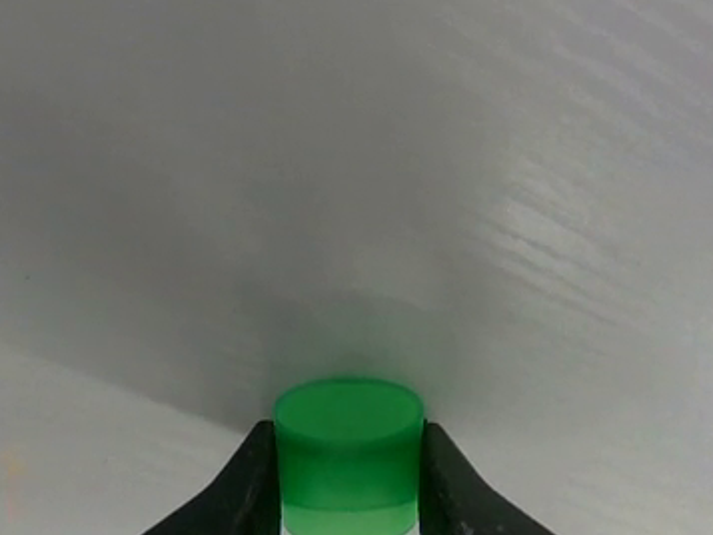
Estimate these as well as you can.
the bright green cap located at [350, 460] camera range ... 12.9 centimetres
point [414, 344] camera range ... 13.8 centimetres
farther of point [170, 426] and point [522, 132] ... Point [170, 426]
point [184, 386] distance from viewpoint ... 14.4 centimetres
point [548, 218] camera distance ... 12.6 centimetres
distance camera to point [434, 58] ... 11.4 centimetres
